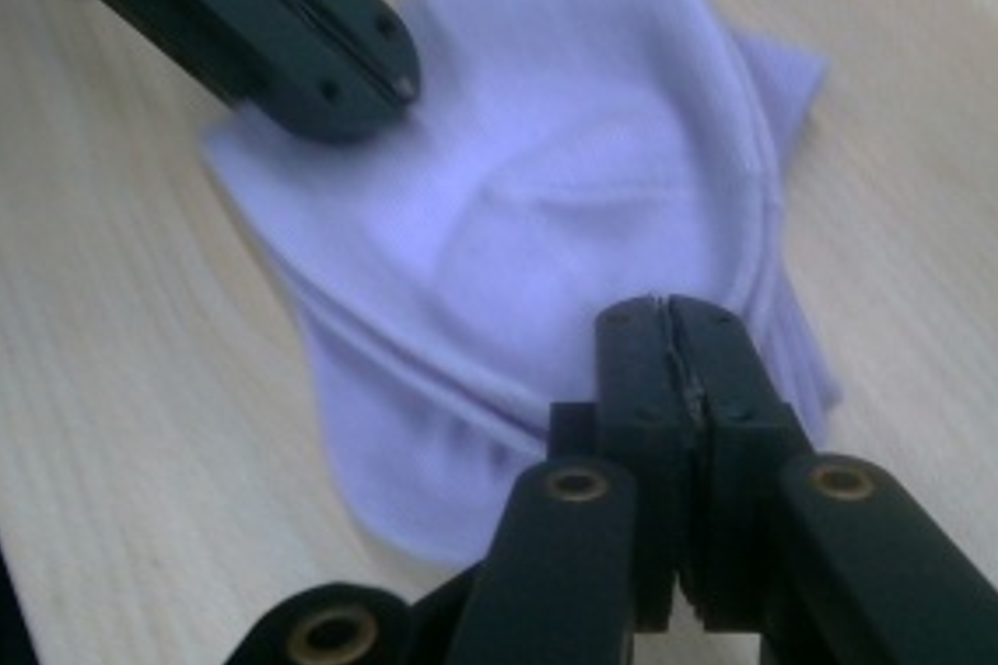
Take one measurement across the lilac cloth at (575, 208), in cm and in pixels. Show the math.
Actual span ~ 8.6 cm
Opposite edges: (298, 320), (805, 117)
Span in the image = sqrt((805 - 298)**2 + (320 - 117)**2) = 546 px
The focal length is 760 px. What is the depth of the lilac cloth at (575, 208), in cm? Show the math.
Distance from the camera = focal length * actual span / span in the image = 760 * 8.6 / 546 = 12.0 cm
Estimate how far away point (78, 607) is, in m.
0.118
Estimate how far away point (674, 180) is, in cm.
11.5
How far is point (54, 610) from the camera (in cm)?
11.9
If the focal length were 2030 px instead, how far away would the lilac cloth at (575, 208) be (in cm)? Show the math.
Distance from the camera = focal length * actual span / span in the image = 2030 * 8.6 / 546 = 32.0 cm
